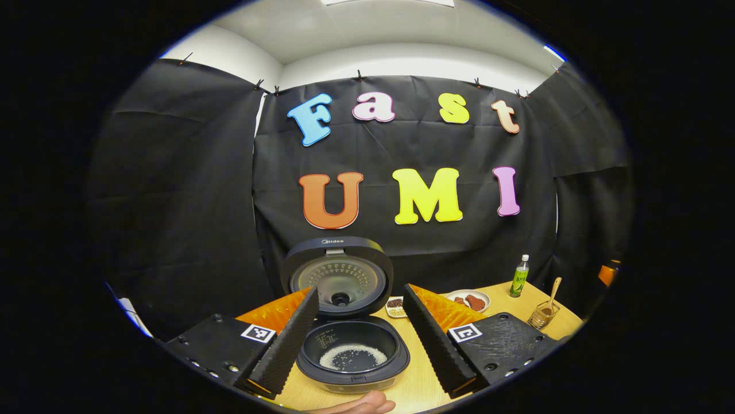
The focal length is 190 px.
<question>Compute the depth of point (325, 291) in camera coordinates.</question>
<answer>34.0 centimeters.</answer>
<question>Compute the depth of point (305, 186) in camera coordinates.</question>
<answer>82.2 centimeters.</answer>
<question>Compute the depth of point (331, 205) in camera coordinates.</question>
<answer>81.8 centimeters.</answer>
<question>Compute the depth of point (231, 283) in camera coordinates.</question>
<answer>62.7 centimeters.</answer>
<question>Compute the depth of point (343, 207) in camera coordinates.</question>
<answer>81.5 centimeters.</answer>
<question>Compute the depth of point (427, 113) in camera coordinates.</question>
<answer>77.4 centimeters.</answer>
